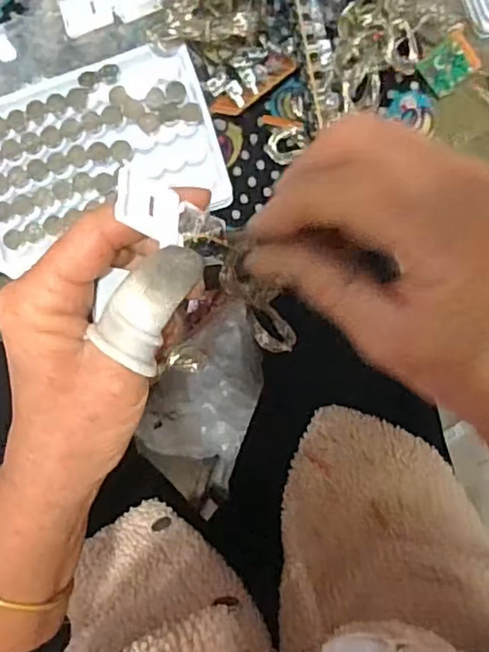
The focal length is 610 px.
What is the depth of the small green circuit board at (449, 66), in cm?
31.3
